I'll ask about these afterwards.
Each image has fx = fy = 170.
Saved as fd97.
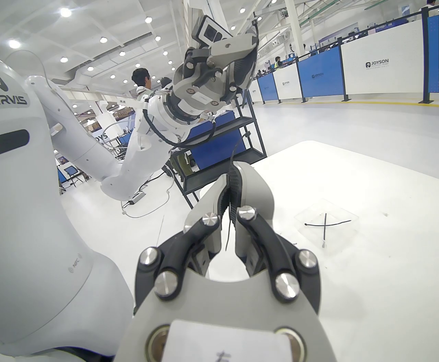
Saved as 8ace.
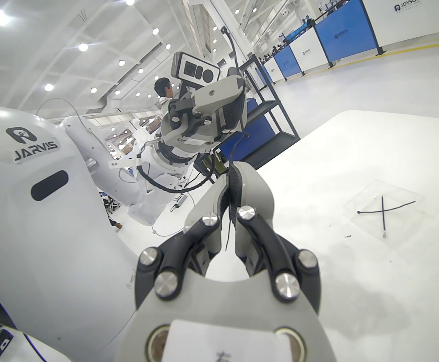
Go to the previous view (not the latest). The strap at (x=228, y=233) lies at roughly 0.46 meters from the camera.
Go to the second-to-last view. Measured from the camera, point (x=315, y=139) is 2.26 meters away.
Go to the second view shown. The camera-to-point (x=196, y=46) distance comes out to 5.69 meters.
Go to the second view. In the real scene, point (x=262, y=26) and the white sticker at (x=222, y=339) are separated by 7.21 meters, point to point.
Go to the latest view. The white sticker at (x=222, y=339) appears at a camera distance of 0.05 meters.
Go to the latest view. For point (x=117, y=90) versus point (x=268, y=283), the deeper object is point (x=117, y=90).
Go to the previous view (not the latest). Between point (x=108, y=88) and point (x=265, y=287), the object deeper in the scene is point (x=108, y=88).
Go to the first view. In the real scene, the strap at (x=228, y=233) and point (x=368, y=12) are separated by 6.09 meters, point to point.
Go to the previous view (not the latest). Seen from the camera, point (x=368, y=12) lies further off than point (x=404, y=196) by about 3.13 meters.
